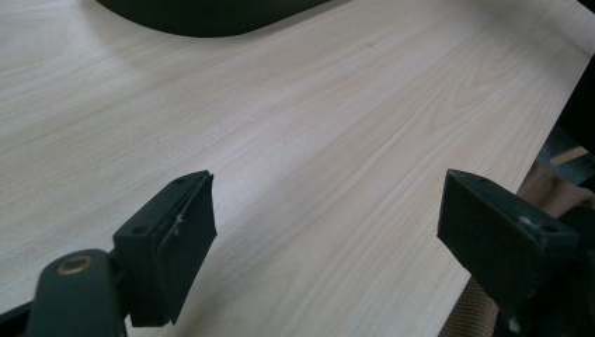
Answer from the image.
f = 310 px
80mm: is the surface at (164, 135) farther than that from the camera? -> Yes
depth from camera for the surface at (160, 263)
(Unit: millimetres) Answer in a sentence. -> Judging by eye, the surface at (160, 263) is 65mm from the camera.
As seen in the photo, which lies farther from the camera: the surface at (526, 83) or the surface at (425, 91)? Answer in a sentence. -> Depth comparison of the surface at (526, 83) and the surface at (425, 91): the farther is the surface at (526, 83).
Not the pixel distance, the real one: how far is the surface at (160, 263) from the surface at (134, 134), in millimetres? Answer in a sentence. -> The surface at (160, 263) and the surface at (134, 134) are 106mm apart.
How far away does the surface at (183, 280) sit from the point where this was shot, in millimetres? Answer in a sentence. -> The distance between the lens and the surface at (183, 280) is 75mm.
